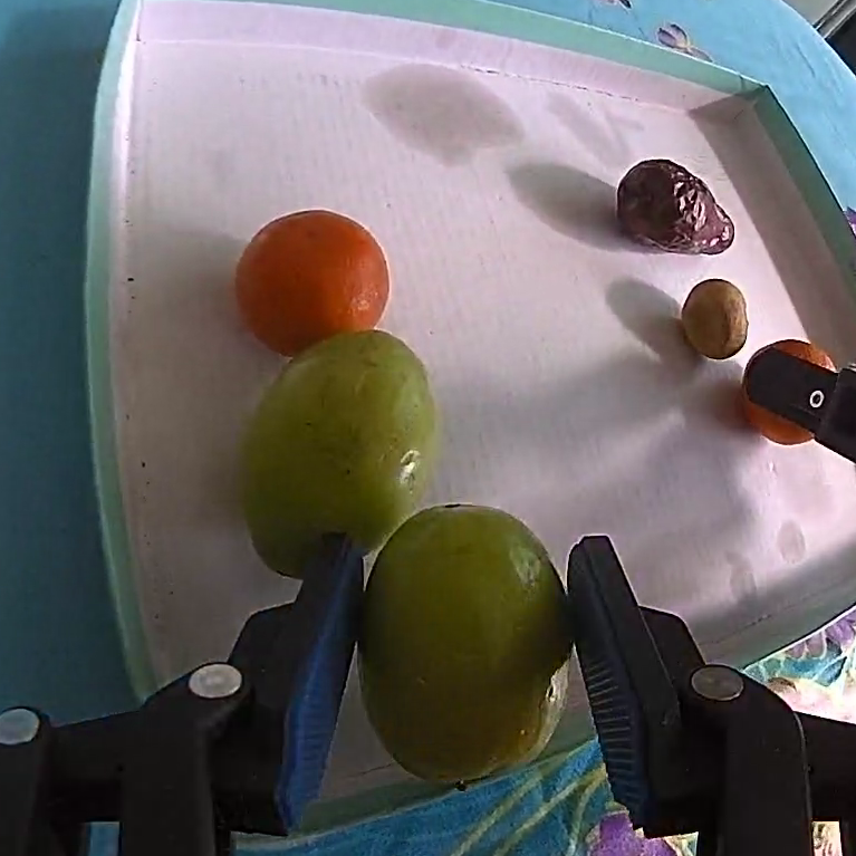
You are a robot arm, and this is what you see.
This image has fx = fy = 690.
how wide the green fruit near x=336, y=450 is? roughly 4 cm
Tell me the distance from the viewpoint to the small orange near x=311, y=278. roughly 15 cm
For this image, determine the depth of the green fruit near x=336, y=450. roughly 13 cm
